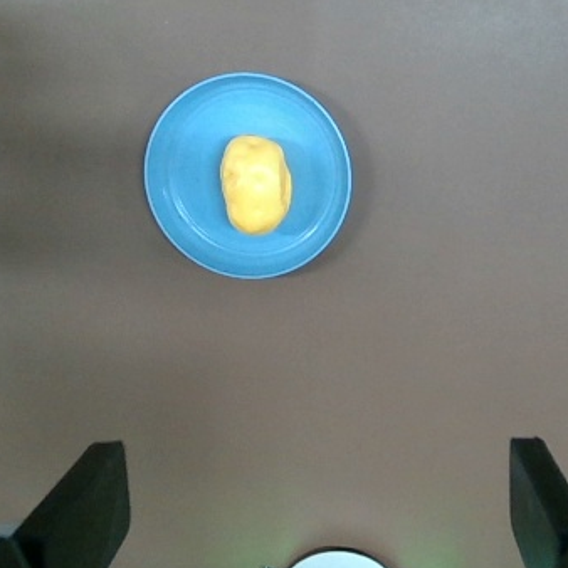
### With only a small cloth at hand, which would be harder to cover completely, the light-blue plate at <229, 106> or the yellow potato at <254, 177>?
the light-blue plate

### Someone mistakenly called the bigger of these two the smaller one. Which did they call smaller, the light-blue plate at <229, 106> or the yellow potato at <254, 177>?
the light-blue plate

